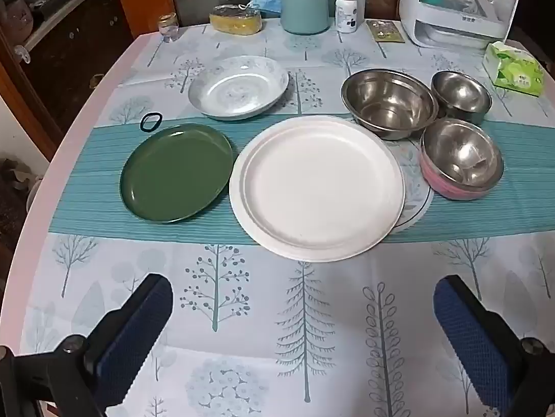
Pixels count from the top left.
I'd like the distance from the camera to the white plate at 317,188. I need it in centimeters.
Around 41.2 centimeters
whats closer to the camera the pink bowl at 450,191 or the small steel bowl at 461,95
The pink bowl
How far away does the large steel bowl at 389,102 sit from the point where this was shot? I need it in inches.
Around 19.4 inches
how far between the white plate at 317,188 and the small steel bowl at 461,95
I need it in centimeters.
Around 30.6 centimeters
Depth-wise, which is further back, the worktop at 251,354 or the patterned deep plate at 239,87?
The patterned deep plate
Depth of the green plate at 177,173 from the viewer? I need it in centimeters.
Around 42.6 centimeters
